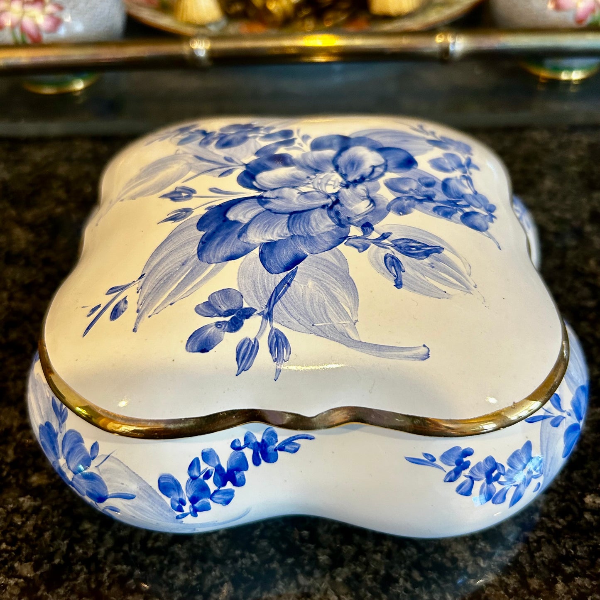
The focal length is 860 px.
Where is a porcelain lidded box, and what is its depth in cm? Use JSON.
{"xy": [309, 335], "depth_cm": 23.7}
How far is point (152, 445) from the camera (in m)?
0.24
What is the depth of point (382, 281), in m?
0.25
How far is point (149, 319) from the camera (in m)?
0.24
